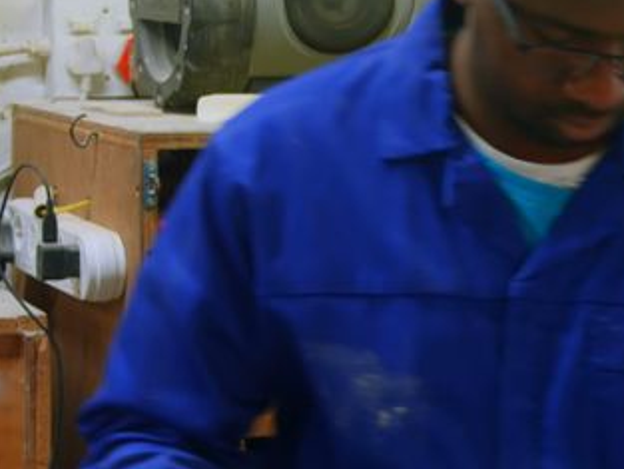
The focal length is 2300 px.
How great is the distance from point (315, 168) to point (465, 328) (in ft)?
0.52

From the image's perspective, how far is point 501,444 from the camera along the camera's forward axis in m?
1.60

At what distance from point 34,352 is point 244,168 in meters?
1.00

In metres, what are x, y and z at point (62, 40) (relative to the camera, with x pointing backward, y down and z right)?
(-3.09, -0.25, -0.32)

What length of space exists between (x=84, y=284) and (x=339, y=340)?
40.6 inches

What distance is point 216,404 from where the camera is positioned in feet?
5.39

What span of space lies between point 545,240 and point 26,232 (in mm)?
1265

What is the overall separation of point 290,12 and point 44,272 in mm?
413

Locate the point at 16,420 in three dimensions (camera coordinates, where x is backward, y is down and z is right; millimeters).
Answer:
(-2615, 207, -327)

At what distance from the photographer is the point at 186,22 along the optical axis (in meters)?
2.68

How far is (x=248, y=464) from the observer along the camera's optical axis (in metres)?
1.70

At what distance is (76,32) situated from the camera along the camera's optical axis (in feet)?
10.1

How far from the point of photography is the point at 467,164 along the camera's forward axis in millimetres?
1614

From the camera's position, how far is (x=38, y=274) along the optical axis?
2657 millimetres

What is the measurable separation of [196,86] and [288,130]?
3.49ft

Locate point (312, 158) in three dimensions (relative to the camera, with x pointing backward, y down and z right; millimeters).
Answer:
(-1649, -54, 0)

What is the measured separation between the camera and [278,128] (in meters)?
1.66

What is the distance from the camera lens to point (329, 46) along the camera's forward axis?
2739 millimetres
